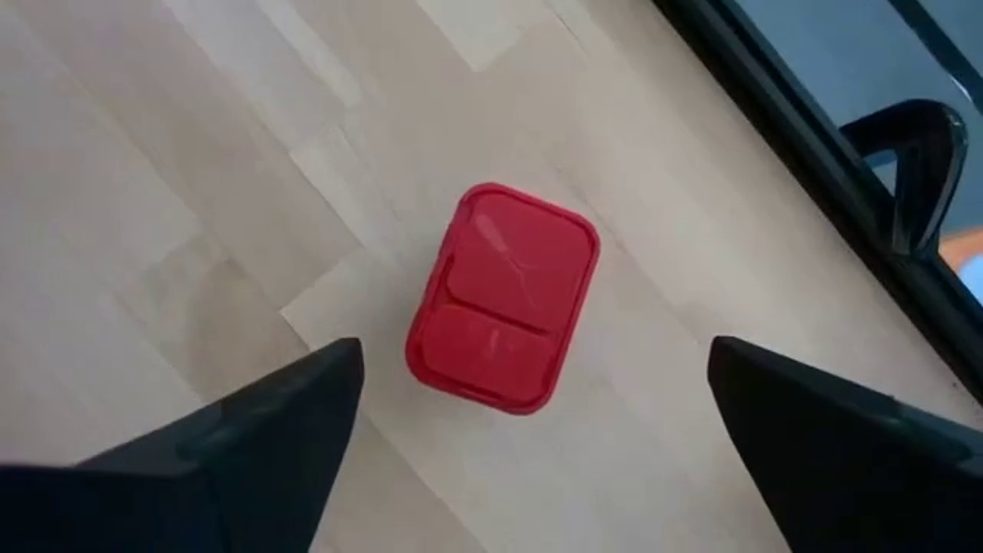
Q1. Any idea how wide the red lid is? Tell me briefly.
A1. The breadth of the red lid is about 1.8 inches.

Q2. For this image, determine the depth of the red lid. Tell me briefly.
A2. Seen from the camera, the red lid lies at a depth of 6.1 inches.

